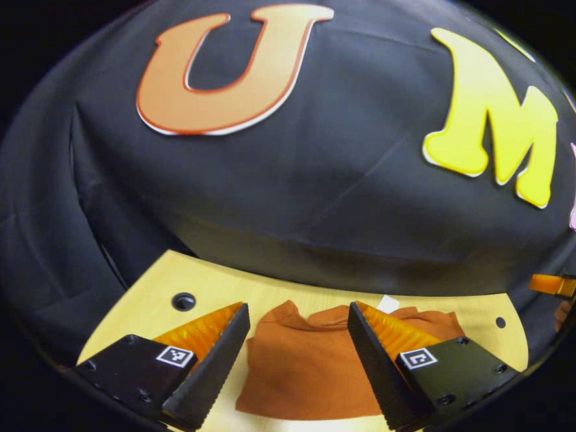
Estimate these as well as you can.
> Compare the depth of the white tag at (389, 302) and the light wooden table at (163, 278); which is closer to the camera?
Pretty sure it's the white tag.
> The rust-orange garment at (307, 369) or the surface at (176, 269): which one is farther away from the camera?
Looks like the surface at (176, 269).
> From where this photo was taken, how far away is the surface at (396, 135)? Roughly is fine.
19 cm from the camera.
